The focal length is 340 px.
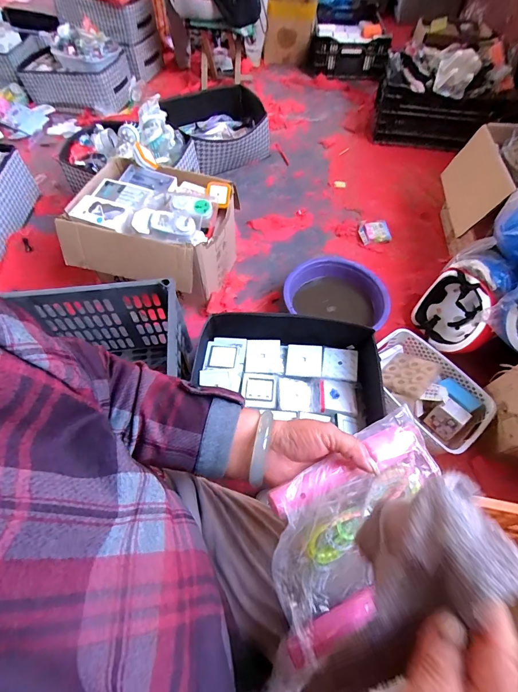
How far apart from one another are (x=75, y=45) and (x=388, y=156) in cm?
161.3

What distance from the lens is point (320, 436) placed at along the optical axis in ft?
1.05

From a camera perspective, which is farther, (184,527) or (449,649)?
(184,527)

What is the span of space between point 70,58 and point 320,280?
5.732 feet

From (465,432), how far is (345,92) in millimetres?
1941

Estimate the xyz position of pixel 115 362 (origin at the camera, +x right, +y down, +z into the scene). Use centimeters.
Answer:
(-14.9, 1.7, 35.2)

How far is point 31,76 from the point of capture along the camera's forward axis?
5.860ft

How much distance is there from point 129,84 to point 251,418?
2260 millimetres

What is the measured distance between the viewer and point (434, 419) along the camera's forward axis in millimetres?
805

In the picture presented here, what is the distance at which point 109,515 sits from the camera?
0.606ft

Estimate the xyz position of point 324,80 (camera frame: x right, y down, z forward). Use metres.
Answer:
(0.372, -1.521, 1.938)

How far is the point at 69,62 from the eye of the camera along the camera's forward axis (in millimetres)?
1639

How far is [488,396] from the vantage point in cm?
81.7

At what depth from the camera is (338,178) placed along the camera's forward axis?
4.700ft

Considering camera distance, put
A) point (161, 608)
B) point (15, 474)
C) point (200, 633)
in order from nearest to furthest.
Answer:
point (15, 474) → point (161, 608) → point (200, 633)

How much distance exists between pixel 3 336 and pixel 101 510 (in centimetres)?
10.4

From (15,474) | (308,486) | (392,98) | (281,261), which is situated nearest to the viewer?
(15,474)

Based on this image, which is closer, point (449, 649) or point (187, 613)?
point (449, 649)

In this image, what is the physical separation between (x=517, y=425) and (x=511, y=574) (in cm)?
68.5

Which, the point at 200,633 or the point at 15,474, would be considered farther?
the point at 200,633

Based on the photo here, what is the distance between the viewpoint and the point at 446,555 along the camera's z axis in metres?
0.20

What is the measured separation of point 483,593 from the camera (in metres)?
0.18

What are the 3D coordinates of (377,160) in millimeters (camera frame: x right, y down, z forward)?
(522, -813, 1485)
